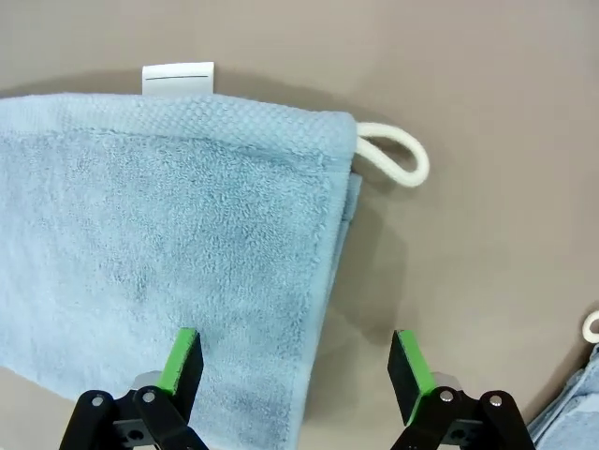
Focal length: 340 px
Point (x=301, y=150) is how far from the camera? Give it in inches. Close to 4.5 in.
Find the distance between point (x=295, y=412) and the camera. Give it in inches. That's 5.9 in.
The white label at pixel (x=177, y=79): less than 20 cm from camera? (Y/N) Y.
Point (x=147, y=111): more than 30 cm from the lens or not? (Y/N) N.
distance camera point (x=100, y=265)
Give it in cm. It's about 14.0 cm away.
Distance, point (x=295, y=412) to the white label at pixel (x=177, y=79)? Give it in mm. My estimate is 157 mm.
